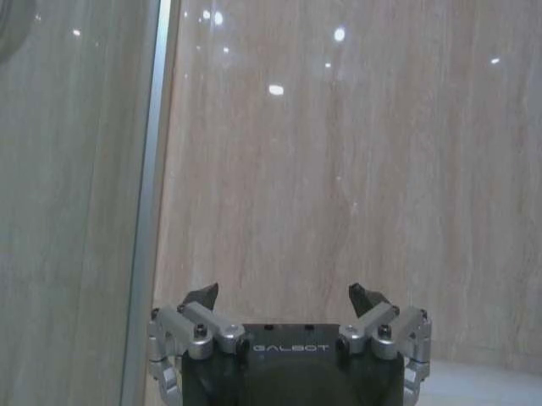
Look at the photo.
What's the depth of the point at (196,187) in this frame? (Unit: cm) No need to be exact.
54 cm
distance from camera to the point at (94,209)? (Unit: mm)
494 mm
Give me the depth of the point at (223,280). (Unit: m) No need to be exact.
0.53 m
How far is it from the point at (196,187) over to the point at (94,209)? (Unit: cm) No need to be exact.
18 cm
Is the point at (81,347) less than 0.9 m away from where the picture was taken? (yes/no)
yes
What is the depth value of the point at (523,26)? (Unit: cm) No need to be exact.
60 cm
